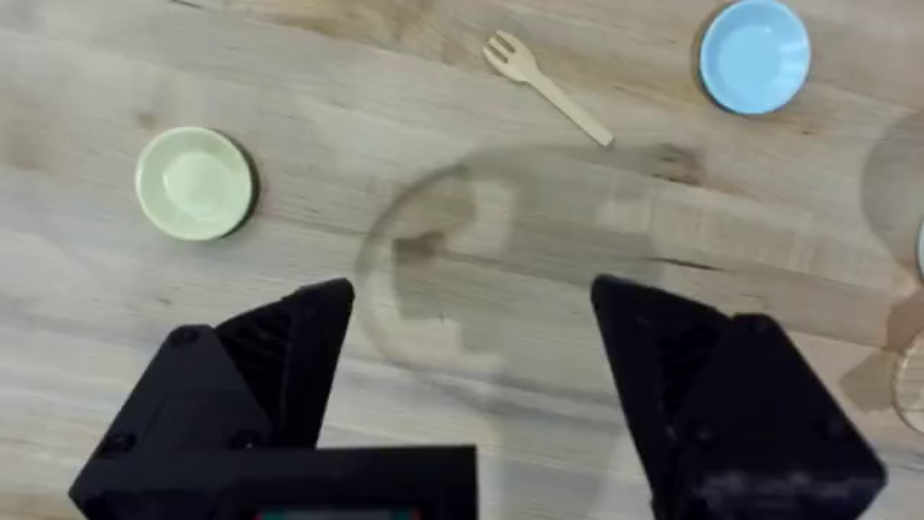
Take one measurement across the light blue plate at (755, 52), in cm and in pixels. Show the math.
Physical span ≈ 8.0 cm
Edge pixels: (700, 57), (810, 57)
Span in pixels = 810 − 700 = 110 px
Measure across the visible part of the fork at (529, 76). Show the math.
Physical span ≈ 9.4 cm
Edge pixels: (490, 37), (583, 130)
Span in pixels = √((583 − 490)² + (130 − 37)²) = 132 px
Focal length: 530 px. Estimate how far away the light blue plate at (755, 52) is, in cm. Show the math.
Depth = focal length × physical span ÷ span in pixels = 530 × 8.0 ÷ 110 = 38.5 cm
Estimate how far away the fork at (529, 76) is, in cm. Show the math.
Depth = focal length × physical span ÷ span in pixels = 530 × 9.4 ÷ 132 = 37.7 cm
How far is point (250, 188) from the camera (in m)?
0.371
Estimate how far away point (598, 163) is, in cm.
39.2
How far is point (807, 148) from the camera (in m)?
0.398
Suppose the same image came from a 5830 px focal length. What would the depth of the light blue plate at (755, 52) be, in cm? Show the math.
Depth = focal length × physical span ÷ span in pixels = 5830 × 8.0 ÷ 110 = 424.0 cm
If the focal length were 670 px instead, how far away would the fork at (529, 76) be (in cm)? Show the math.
Depth = focal length × physical span ÷ span in pixels = 670 × 9.4 ÷ 132 = 47.7 cm
